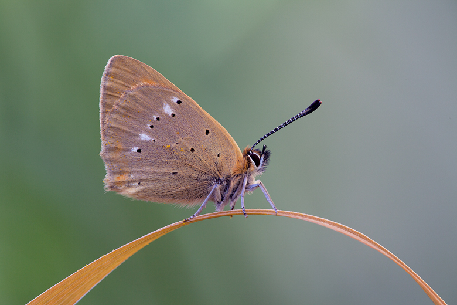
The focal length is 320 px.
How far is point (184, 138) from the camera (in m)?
0.032
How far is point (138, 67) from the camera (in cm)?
3.1
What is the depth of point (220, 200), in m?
0.034
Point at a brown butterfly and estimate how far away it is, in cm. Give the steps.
Location: (171, 143)
Edge pixels: (101, 101), (275, 206)
Size in pixels = √((275 - 101)² + (206 - 101)²) = 203 px
Physical size ≈ 2.0 cm
Depth = focal length × physical size / size in pixels = 320 × 2.0 / 203 = 3.2 cm
